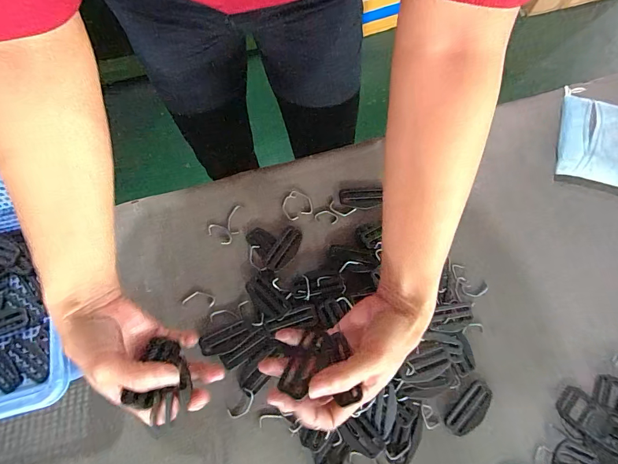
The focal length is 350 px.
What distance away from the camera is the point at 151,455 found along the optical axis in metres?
0.362

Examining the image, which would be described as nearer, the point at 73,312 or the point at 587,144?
the point at 73,312

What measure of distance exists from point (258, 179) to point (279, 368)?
0.250 metres

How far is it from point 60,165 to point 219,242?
7.73 inches

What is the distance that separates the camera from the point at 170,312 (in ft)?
1.321

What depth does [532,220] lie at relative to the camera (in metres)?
0.439

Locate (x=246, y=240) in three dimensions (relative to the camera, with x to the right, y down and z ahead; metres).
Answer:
(-0.076, 0.011, 0.432)

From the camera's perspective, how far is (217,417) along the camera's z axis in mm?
369

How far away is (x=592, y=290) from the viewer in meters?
0.416

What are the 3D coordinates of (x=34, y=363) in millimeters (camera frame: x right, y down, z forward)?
(-301, 145, 391)

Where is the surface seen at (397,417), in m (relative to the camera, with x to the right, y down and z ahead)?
(0.090, 0.188, 0.360)

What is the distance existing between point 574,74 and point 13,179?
6.374ft

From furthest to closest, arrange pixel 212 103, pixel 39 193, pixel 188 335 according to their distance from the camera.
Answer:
pixel 212 103 → pixel 188 335 → pixel 39 193

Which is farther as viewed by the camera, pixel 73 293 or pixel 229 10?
pixel 229 10

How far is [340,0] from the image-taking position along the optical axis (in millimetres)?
443

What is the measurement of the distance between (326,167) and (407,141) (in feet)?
0.673

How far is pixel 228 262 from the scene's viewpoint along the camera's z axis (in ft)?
1.395

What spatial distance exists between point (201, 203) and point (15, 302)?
237 millimetres

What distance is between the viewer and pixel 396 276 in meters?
0.294

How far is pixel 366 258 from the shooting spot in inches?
16.12

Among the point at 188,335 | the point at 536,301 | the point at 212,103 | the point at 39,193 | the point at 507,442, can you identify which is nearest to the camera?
the point at 39,193

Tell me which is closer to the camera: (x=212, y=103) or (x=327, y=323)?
(x=327, y=323)

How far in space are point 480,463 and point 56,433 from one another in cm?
43.8
